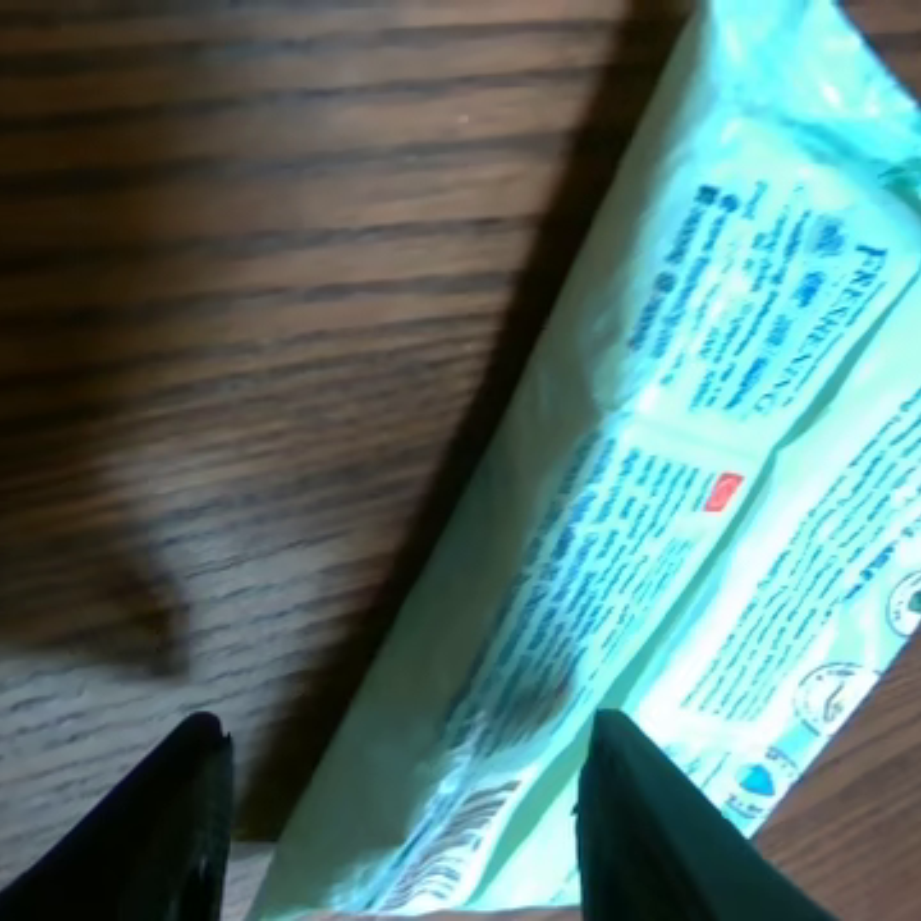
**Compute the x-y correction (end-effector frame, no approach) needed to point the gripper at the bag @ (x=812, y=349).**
Right: 4.4 cm; up: 4.5 cm.

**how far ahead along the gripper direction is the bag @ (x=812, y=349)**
1.3 cm.

